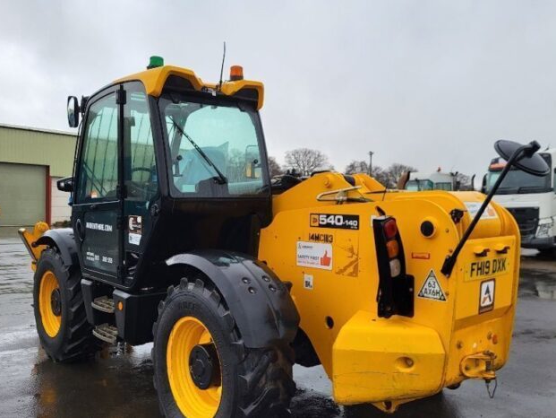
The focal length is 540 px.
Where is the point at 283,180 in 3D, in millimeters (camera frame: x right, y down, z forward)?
(43, -225, 4305)

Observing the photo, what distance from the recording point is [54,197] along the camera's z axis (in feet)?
116

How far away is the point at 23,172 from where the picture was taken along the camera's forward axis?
1344 inches

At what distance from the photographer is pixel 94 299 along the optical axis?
15.5 feet

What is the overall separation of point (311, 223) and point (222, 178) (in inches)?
30.4

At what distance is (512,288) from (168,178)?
8.01ft

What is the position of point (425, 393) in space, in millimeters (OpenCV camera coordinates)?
(806, 1004, 2939)

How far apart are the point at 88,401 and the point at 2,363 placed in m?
1.58

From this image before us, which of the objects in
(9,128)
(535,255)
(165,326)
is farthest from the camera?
(9,128)

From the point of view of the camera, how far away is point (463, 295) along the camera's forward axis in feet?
9.97

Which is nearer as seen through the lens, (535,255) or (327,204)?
(327,204)

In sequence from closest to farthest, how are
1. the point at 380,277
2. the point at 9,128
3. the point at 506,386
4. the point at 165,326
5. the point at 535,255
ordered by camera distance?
the point at 380,277, the point at 165,326, the point at 506,386, the point at 535,255, the point at 9,128

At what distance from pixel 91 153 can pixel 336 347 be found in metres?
2.98

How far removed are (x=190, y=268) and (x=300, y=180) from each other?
3.69 ft

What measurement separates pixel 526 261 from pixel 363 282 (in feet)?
46.0

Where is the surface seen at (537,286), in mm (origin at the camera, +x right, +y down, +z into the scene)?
(5208, 1553, 10800)

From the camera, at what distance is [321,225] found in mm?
3605

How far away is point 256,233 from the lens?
4.13 meters

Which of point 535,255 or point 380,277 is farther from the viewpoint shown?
point 535,255

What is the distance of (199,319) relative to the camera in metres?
3.42

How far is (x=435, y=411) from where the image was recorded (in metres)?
4.22

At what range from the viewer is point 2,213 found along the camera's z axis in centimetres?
3298
